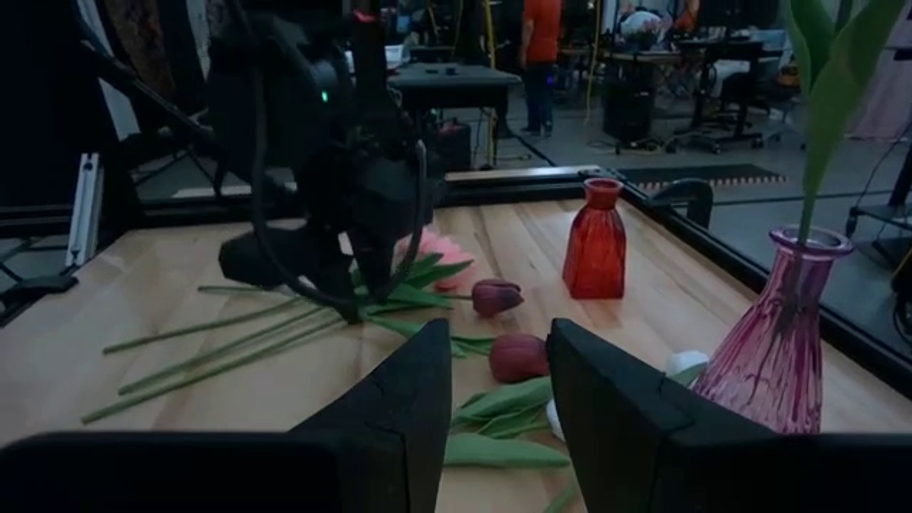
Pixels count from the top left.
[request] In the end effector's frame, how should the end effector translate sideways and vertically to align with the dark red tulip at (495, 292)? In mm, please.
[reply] 20 millimetres to the right / 118 millimetres down
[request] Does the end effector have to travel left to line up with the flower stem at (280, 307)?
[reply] yep
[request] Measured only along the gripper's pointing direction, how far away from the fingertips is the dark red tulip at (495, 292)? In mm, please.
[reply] ~282 millimetres
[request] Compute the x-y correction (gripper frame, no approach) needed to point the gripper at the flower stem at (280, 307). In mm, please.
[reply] 186 millimetres to the left / 147 millimetres down
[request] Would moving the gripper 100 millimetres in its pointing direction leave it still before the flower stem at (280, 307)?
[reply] yep
